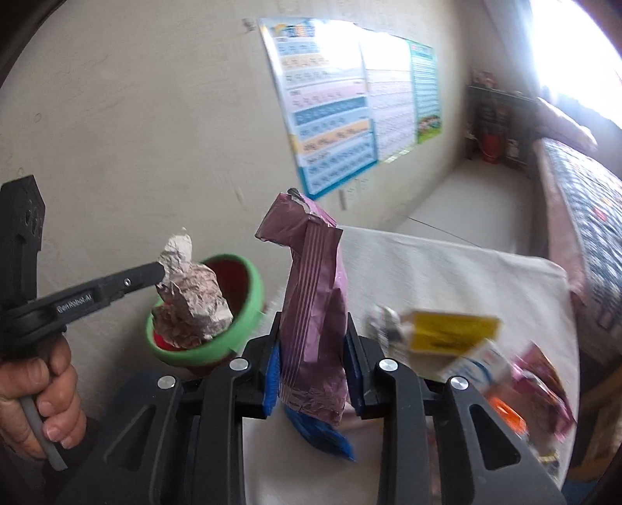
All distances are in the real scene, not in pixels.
[request] distance from pixel <127, 279> to pixel <459, 259>?
[reply] approx. 47.3 centimeters
[request] Which is nearer to us in this shot, pixel <127, 279> or pixel <406, 275>?
[reply] pixel <127, 279>
[request] How far from the camera would you say pixel <328, 462> is?
[reply] approx. 20.0 centimeters
[request] Of pixel <459, 259> and pixel <139, 319>, which sits deeper in the scene?
[reply] pixel <139, 319>
[request] Depth of pixel <155, 205> from the viewer?
[reply] approx. 43.0 centimeters
[request] How far apart, point to point, are pixel <346, 328> and pixel <406, 275>?
[reply] approx. 31.7 centimeters
[request] Less than 18 centimeters from the camera: is that where pixel <346, 328> is?
[reply] yes
[request] Could you tell me how far apart pixel <155, 205> and pixel <328, 462> really are?
[reply] approx. 55.3 centimeters
